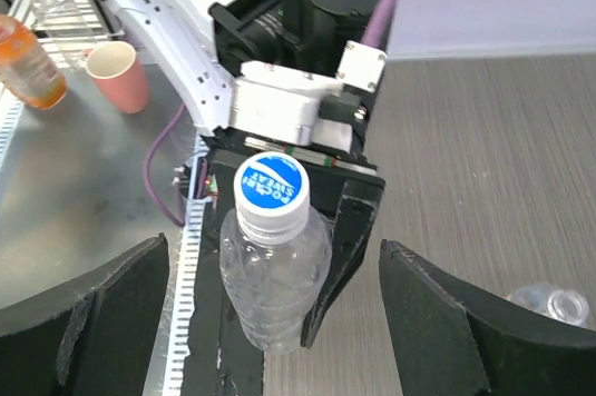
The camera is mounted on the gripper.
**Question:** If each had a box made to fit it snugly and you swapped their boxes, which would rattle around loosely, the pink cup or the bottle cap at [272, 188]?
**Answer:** The bottle cap.

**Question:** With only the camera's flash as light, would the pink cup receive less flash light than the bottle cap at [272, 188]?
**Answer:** Yes.

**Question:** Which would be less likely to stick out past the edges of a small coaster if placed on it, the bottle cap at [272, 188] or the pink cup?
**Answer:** The bottle cap.

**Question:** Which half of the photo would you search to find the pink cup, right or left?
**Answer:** Left.

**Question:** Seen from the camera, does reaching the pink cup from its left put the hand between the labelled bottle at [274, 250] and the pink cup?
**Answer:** No.

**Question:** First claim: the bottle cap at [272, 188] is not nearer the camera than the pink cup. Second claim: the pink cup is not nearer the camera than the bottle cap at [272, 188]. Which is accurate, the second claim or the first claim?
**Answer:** The second claim.

